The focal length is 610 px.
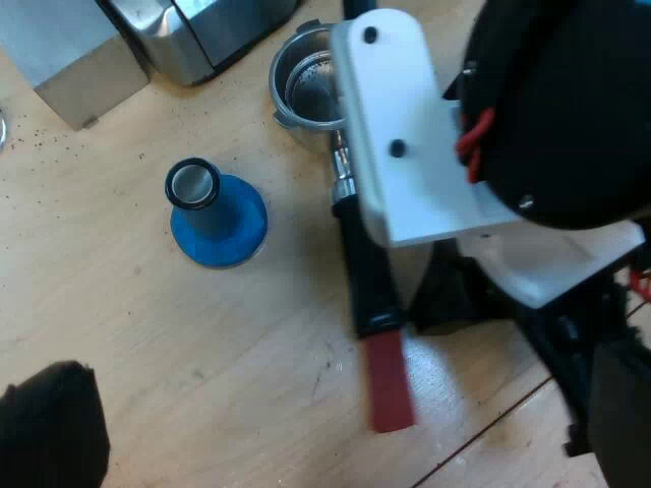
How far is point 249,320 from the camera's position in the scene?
0.33 m

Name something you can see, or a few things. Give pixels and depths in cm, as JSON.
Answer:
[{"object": "espresso machine", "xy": [193, 36], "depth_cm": 31.3}, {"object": "blue tamper", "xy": [216, 215], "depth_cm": 28.4}, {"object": "wooden table", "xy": [203, 346], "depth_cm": 32.5}, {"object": "metal holder", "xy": [305, 86], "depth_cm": 33.4}]

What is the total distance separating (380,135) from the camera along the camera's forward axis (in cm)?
17.9

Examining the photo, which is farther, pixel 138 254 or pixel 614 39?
pixel 138 254

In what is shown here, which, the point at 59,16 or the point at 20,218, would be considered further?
the point at 20,218

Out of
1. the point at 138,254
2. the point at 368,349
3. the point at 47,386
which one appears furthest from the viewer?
the point at 138,254

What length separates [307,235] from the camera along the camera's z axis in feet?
1.10

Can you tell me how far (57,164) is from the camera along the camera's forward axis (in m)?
0.35

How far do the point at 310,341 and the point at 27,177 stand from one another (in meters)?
0.18

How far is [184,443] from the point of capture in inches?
12.39

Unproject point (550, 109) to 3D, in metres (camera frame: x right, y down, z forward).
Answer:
(0.048, -0.033, 0.136)

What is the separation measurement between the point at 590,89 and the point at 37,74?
0.882 feet

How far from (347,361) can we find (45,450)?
9.18 inches

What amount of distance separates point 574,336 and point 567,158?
0.347 ft

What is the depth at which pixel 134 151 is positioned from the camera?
1.138 ft

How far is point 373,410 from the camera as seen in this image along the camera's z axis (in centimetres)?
30.9

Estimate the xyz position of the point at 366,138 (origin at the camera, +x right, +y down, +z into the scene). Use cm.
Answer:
(1.0, -3.6, 18.2)

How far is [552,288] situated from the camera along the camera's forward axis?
208 millimetres
